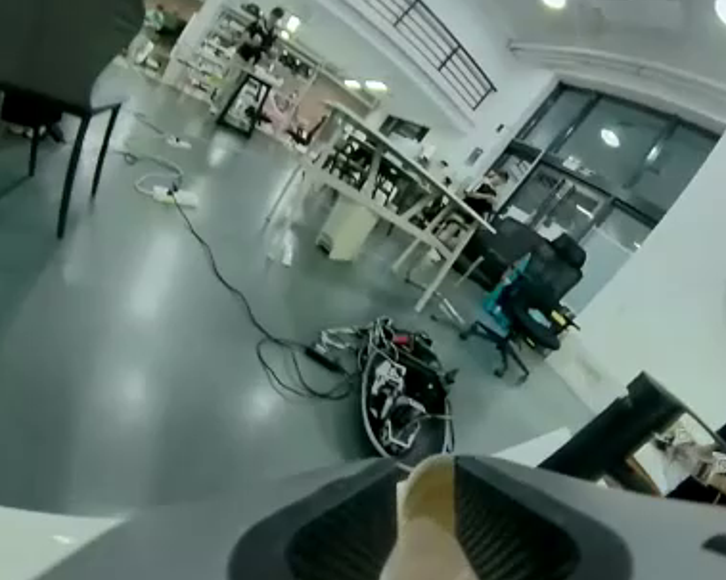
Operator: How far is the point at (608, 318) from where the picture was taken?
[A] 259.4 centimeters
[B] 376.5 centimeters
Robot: A
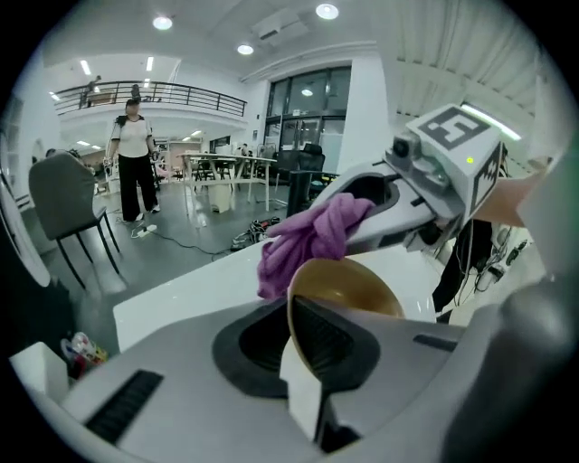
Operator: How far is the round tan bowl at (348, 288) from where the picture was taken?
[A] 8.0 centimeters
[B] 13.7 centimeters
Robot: B
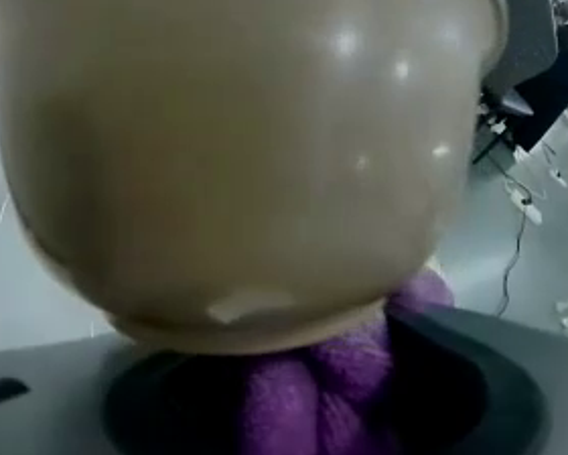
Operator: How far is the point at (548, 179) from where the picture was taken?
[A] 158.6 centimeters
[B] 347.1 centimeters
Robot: A
